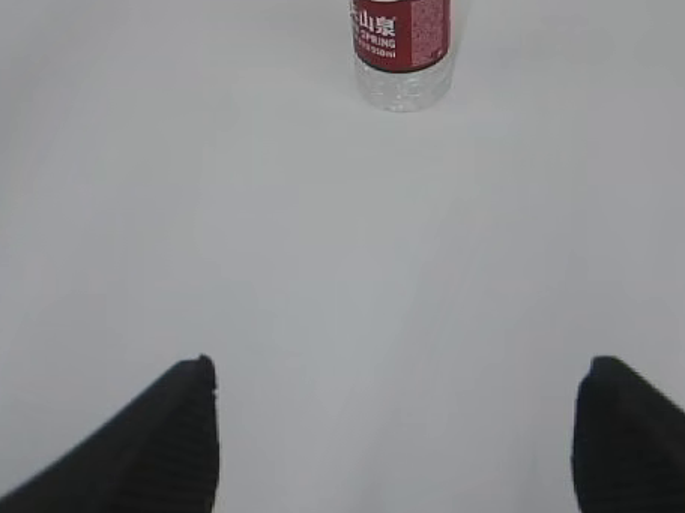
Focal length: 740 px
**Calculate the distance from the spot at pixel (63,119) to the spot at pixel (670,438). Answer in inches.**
Roughly 18.9 in.

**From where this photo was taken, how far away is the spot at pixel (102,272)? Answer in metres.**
Approximately 0.420 m.

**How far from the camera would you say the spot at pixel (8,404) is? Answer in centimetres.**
Around 37.7 cm.

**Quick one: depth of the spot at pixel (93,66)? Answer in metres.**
About 0.530 m.

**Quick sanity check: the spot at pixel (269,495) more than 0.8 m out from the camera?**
no

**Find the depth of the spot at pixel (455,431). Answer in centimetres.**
The spot at pixel (455,431) sits about 34.5 cm away.

